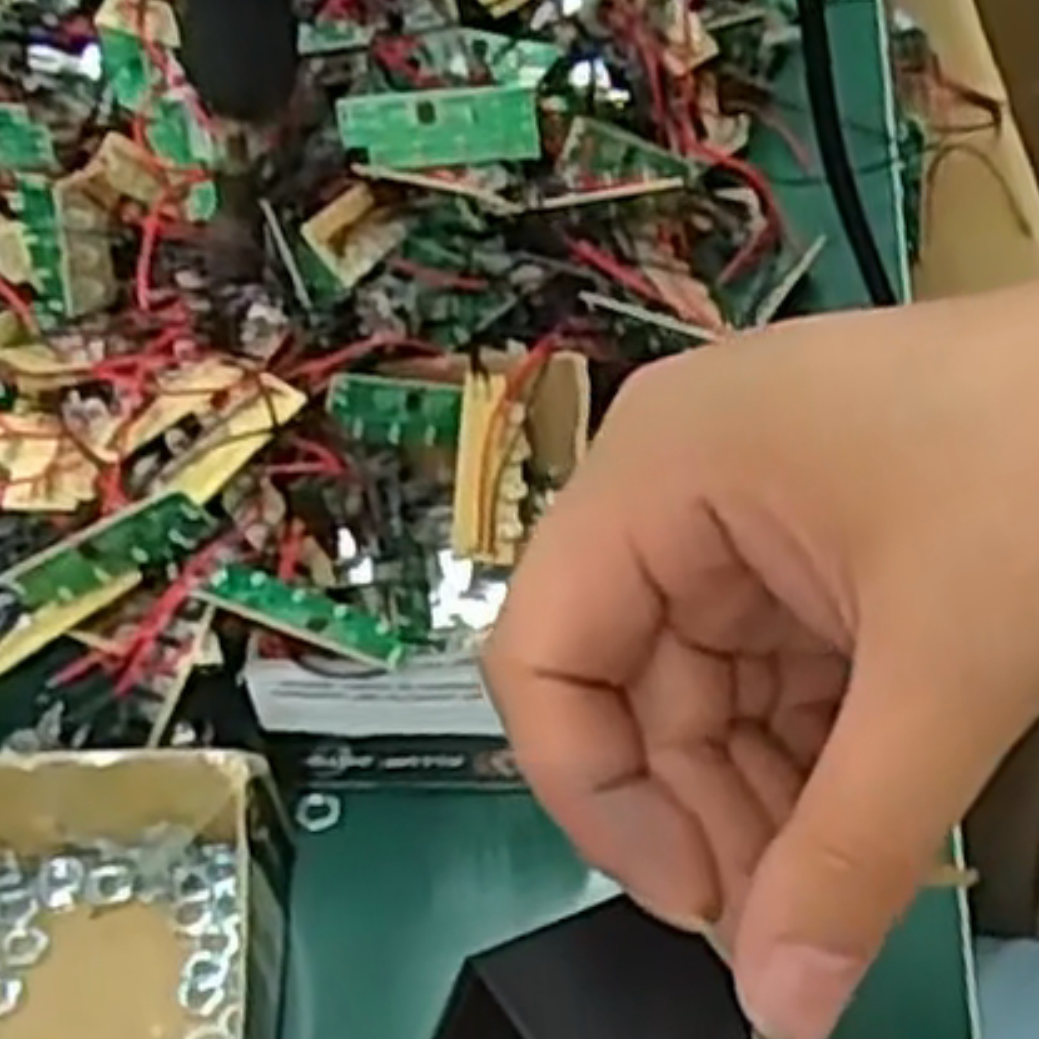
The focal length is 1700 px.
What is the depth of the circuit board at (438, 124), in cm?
42.2
